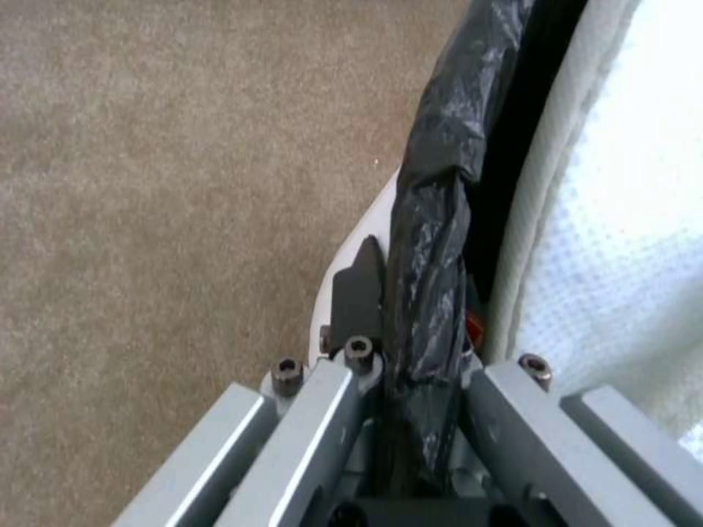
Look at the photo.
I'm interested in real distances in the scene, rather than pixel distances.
pixel <343, 150> / pixel <314, 113> distance - 5.9 centimeters
real distance pixel <285, 124> to pixel <351, 196> - 12.0 centimeters
pixel <285, 124> distance to camera - 48.3 centimeters
farther from viewpoint pixel <314, 113> vs pixel <353, 437> - pixel <314, 113>
camera range to pixel <351, 196> - 46.0 centimeters
depth at pixel <598, 478> - 6.3 centimeters
